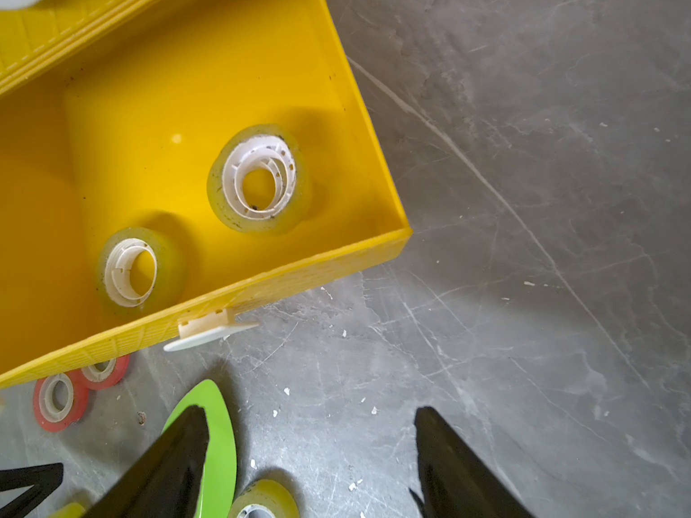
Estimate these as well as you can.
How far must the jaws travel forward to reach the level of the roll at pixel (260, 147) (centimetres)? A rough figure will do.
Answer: 9 cm in the pointing direction.
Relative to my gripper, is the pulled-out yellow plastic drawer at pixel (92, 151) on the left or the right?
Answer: Left!
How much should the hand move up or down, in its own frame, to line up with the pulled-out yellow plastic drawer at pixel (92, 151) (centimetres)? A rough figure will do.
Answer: It's 5 cm up in the gripper's frame.
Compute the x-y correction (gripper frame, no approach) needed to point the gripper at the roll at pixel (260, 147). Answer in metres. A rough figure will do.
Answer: The gripper should go 0.02 m left and 0.06 m up.
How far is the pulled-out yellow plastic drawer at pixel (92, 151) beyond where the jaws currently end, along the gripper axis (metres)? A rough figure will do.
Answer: About 0.14 m, forward only.
